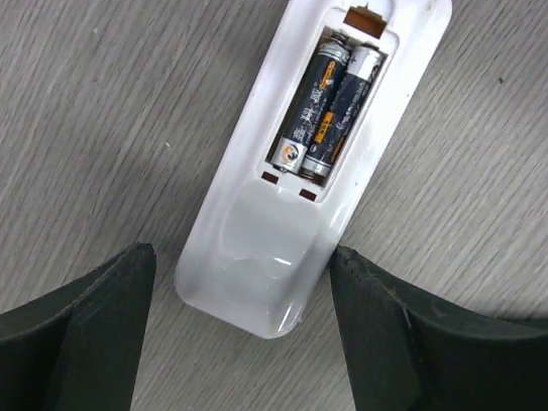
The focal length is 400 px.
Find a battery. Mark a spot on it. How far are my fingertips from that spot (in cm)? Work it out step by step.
Where the fingertips would meet: at (242, 253), depth: about 14.9 cm
Battery: at (325, 74), depth: about 12.3 cm
Ahead = object depth - fingertip depth = 12.3 - 14.9 = -2.6 cm
Right of the fingertips: about 2.6 cm
Down from the fingertips: about -5.9 cm
Distance = sqrt(ahead^2 + right^2 + down^2) = sqrt((-2.6)^2 + 2.6^2 + (-5.9)^2) = 7.0 cm
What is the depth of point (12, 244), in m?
0.161
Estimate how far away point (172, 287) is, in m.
0.159
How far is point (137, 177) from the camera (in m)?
0.152
